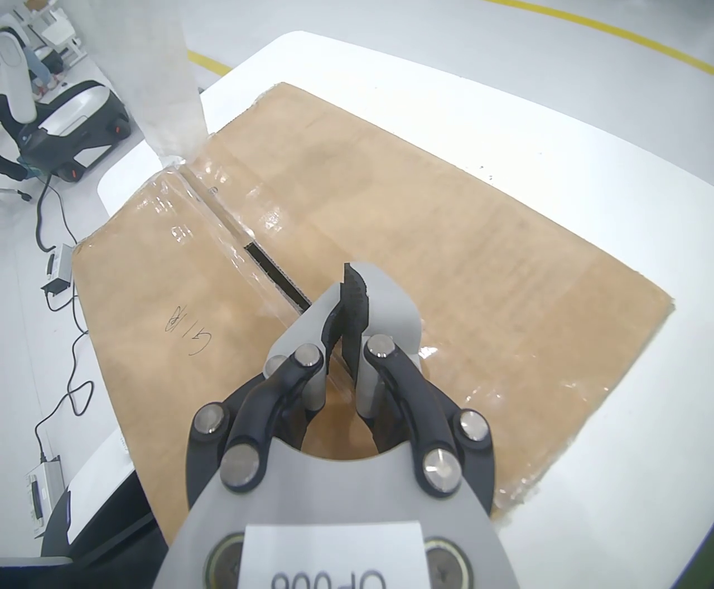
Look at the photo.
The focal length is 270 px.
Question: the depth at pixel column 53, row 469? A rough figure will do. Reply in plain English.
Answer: Along the camera's viewing axis, pixel column 53, row 469 is 95cm out.

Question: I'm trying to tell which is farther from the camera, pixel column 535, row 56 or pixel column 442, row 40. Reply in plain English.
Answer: Between pixel column 535, row 56 and pixel column 442, row 40, the object deeper in the scene is pixel column 442, row 40.

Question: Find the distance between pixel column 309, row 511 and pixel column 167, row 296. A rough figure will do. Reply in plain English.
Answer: The distance of pixel column 309, row 511 from pixel column 167, row 296 is about 16cm.

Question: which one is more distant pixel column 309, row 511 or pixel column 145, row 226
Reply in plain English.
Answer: Of the two, pixel column 309, row 511 and pixel column 145, row 226, the farther is pixel column 145, row 226.

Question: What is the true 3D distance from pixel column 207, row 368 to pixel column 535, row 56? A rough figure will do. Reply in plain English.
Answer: The direct distance between pixel column 207, row 368 and pixel column 535, row 56 works out to 197cm.

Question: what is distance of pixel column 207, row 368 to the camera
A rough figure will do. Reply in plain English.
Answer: Pixel column 207, row 368 appears at a camera distance of 14cm.

